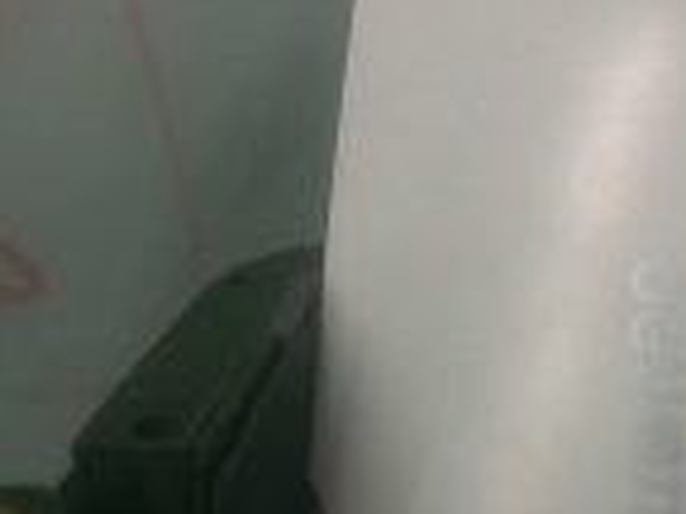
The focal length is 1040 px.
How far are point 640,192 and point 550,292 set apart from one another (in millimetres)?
11

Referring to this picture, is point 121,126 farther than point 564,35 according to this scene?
Yes

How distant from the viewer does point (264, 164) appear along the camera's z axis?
153mm

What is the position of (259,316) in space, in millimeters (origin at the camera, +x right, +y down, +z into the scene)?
(-6, 5, 87)

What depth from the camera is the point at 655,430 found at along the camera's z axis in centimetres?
8.0

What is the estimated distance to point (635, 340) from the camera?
8.2 centimetres

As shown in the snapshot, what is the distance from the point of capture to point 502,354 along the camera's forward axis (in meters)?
0.084

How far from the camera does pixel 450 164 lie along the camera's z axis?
90 millimetres

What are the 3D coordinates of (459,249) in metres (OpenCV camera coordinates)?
(0.010, -0.001, 0.087)

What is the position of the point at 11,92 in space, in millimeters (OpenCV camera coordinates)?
(-36, -19, 125)

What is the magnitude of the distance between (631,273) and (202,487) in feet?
0.122

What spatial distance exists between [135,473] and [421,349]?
26 millimetres

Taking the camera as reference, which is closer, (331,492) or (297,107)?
(331,492)

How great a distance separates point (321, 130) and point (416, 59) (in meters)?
0.067

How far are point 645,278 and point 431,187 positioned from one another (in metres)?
0.020

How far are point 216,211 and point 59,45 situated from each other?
0.032m

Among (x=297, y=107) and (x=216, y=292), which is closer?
(x=216, y=292)

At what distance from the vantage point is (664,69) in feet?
0.283

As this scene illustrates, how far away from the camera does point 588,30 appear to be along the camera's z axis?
0.089 meters

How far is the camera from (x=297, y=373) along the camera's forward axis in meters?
0.087

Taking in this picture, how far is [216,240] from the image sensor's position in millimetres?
150
